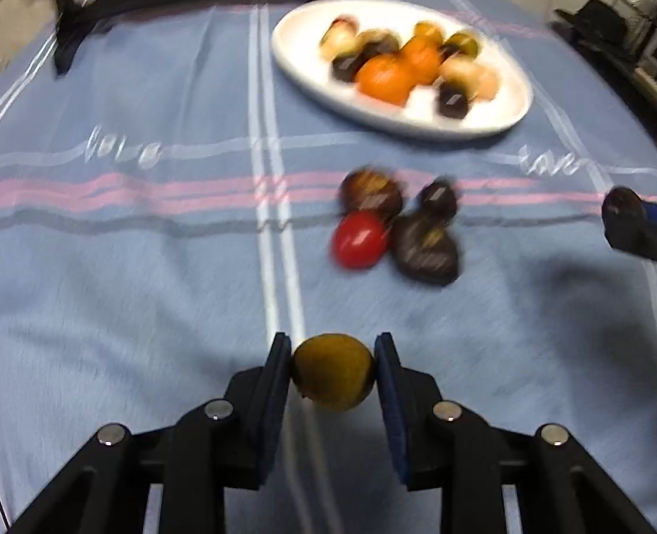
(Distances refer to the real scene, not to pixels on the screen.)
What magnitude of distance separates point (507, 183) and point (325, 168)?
14.5 cm

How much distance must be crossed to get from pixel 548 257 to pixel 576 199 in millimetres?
84

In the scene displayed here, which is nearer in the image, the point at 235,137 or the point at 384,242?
the point at 384,242

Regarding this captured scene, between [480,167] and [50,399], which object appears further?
[480,167]

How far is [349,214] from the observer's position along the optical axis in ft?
0.708

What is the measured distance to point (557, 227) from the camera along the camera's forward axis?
24.1 cm

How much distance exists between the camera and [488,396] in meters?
0.179

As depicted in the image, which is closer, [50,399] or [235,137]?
[50,399]

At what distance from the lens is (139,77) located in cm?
27.8

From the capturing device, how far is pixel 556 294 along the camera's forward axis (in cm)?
21.5

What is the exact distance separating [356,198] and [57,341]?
0.196 meters

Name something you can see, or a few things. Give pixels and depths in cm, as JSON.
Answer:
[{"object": "small yellow-brown fruit", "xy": [333, 371], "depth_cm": 11.0}]

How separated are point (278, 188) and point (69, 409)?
0.620 ft

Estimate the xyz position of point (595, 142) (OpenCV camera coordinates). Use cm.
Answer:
(29.8, -13.4, 30.2)

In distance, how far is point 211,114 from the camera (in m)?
0.261

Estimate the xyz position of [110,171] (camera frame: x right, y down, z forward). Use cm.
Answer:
(-15.6, -6.7, 21.8)

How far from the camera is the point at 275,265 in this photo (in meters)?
0.209

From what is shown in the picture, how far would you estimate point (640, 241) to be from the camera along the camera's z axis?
0.391 ft
